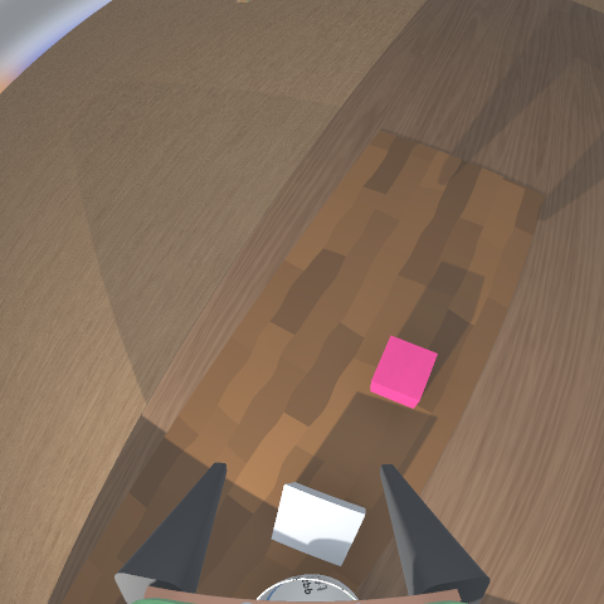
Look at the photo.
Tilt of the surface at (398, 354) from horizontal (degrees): 0
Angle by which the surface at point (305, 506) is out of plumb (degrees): 51
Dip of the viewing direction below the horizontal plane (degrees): 64
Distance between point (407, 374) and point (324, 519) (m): 0.116
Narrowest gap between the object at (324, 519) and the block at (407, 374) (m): 0.085
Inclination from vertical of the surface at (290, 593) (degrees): 90
